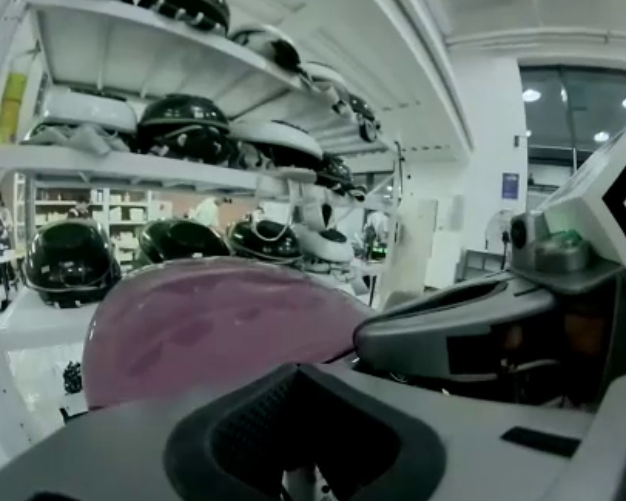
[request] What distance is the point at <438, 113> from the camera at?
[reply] The point at <438, 113> lies at roughly 90.2 inches from the camera.
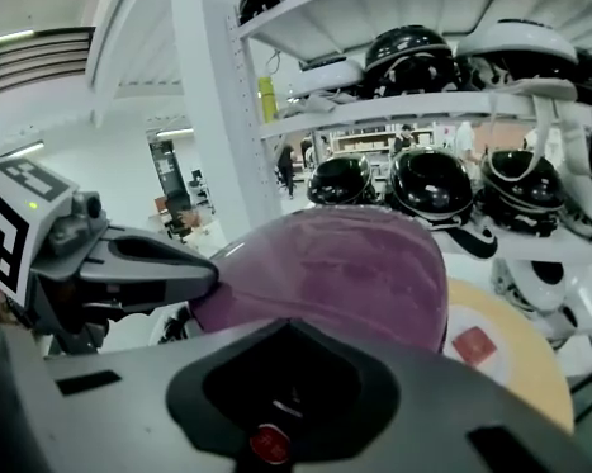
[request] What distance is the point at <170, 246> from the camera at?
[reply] The point at <170, 246> lies at roughly 5.9 inches from the camera.
